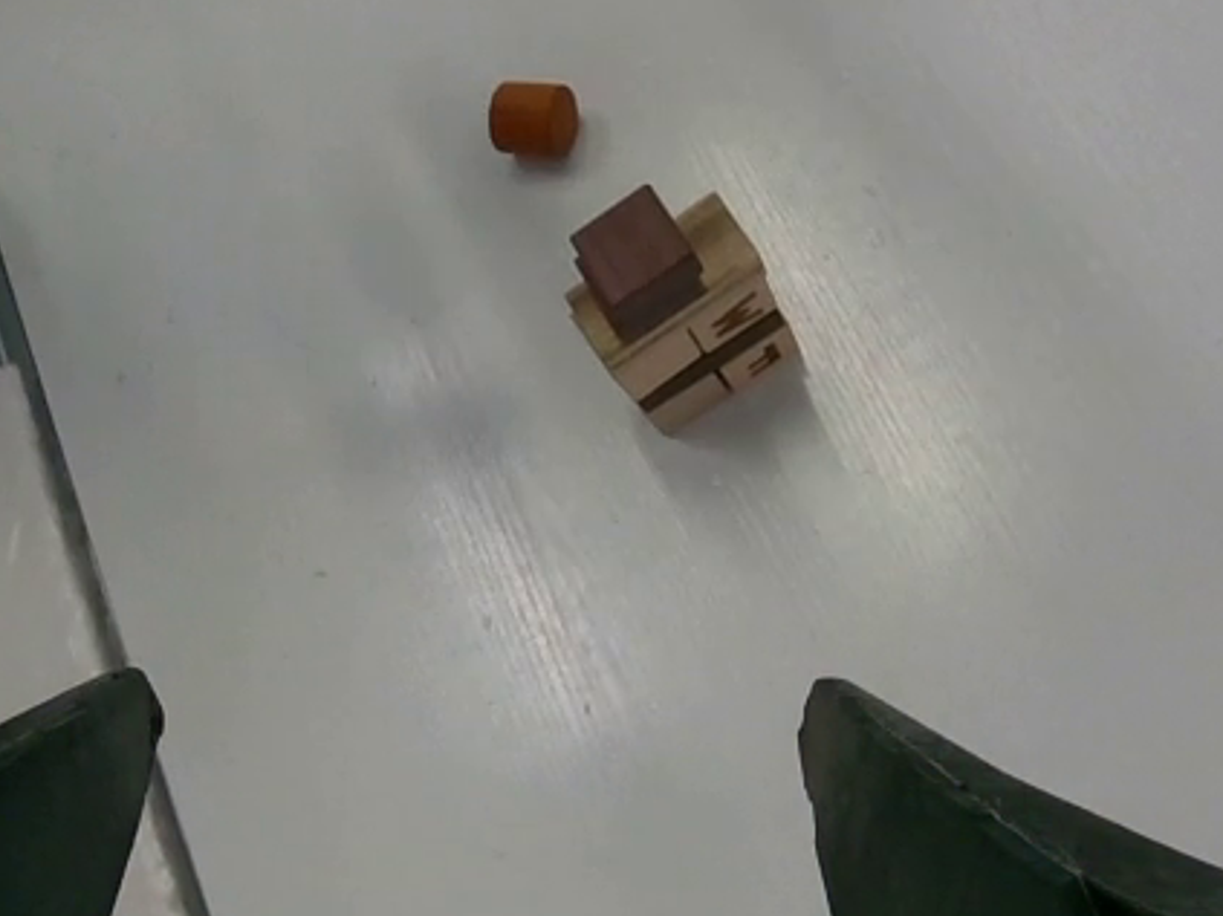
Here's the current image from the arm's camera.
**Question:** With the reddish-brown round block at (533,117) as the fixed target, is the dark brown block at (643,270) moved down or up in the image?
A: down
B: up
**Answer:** B

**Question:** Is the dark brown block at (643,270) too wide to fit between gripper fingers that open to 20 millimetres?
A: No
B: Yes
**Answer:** B

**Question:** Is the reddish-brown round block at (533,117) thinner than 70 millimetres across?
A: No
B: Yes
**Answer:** B

